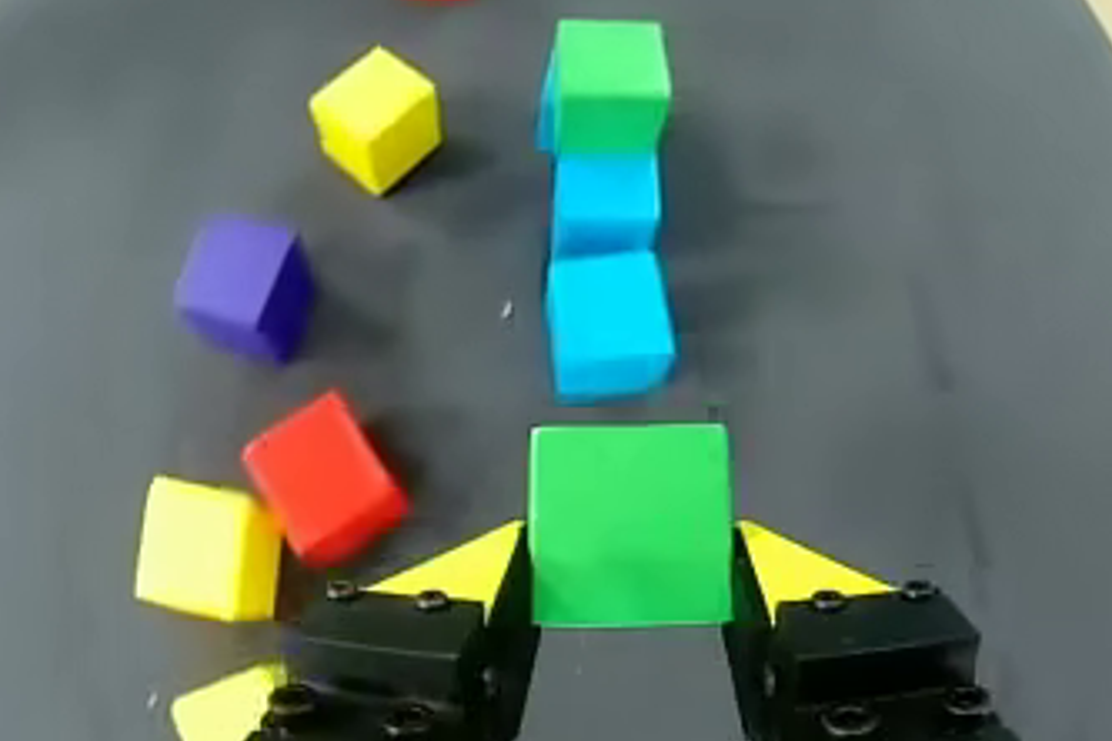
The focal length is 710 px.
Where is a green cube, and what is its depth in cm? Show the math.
Position in the image: (629, 502)
Edge pixels: (529, 525), (732, 525)
Size in the image = 732 − 529 = 203 px
Real size ≈ 2.8 cm
Distance = focal length × real size / size in the image = 710 × 2.8 / 203 = 9.8 cm
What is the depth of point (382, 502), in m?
0.155
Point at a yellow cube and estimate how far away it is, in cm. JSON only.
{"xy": [379, 115], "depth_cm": 20.2}
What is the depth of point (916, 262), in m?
0.248
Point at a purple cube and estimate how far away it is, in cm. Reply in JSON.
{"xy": [245, 292], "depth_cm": 16.8}
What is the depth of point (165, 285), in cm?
19.5
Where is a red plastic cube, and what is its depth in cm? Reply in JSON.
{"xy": [318, 475], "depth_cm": 15.2}
